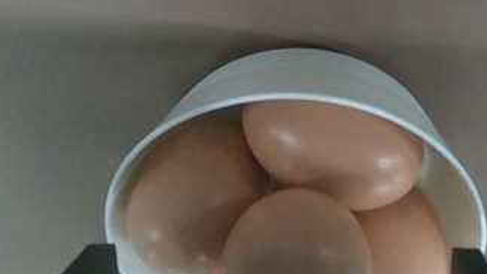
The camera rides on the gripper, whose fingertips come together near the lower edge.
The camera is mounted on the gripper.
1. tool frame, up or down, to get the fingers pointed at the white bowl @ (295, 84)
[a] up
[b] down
a
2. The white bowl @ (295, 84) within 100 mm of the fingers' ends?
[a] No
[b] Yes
b
